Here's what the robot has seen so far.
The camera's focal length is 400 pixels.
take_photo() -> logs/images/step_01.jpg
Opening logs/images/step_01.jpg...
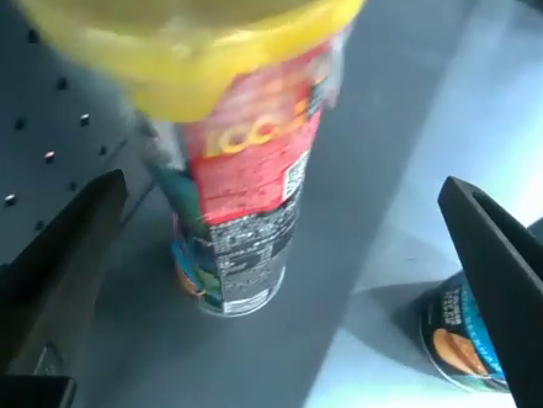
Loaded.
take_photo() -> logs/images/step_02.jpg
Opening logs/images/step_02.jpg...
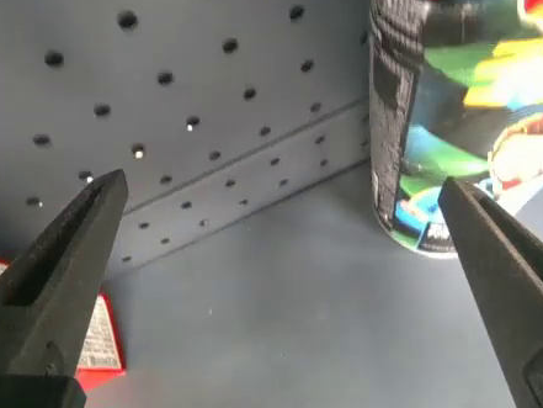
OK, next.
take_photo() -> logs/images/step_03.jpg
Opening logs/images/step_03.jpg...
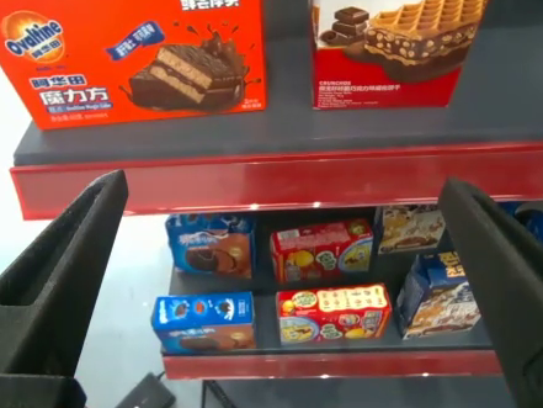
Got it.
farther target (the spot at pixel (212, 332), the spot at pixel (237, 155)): spot at pixel (212, 332)
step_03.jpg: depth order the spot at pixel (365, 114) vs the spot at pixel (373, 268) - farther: spot at pixel (373, 268)
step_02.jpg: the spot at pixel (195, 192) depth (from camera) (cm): 19.6
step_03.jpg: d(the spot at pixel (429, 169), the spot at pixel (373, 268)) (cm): 38.1
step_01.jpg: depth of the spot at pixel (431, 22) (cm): 38.9
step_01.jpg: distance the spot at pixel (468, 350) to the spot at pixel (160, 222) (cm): 18.4
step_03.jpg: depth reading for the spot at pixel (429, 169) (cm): 27.2
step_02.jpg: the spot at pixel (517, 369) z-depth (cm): 9.2
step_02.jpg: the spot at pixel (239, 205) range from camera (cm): 22.0
